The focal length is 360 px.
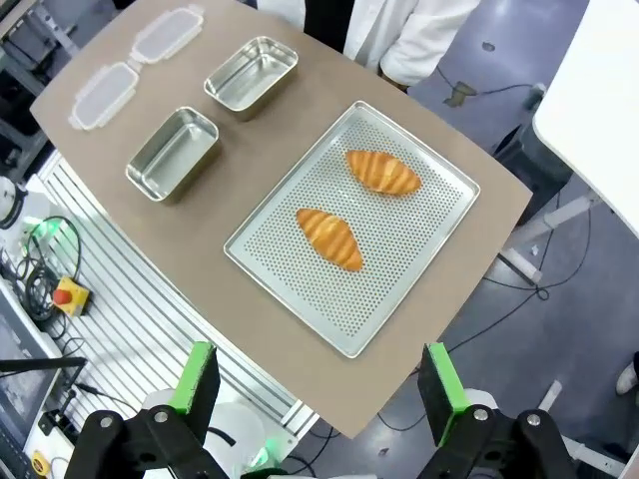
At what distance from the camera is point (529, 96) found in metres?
1.681

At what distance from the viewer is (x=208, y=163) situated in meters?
0.676

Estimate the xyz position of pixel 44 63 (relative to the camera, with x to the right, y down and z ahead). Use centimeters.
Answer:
(-202.3, -133.8, 183.7)

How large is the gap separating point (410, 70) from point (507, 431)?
806 millimetres

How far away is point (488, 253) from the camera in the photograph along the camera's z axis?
2.094 feet

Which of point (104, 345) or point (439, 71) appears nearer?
point (104, 345)

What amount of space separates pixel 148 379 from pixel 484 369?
1.359 m

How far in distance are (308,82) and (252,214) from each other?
1.037 ft

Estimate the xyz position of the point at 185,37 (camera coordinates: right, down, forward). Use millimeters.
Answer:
(-339, -523, 759)

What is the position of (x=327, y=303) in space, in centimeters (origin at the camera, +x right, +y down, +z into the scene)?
(1.3, 10.1, 62.6)

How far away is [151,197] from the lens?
0.613 metres

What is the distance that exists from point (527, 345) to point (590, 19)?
1.396 meters

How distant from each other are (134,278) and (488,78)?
199.3 cm

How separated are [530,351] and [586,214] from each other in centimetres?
80.9

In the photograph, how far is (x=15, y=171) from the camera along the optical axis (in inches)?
61.30

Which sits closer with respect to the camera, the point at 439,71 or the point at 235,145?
the point at 235,145

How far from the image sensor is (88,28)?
180.6cm

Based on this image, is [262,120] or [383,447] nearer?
[262,120]

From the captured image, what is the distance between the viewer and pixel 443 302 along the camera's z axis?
622 mm

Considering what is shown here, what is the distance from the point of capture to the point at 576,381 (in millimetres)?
1400

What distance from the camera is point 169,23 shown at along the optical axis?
77.8 centimetres

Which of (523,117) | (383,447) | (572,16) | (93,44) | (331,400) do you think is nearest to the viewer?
(331,400)

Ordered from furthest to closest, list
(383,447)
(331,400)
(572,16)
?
(572,16), (383,447), (331,400)
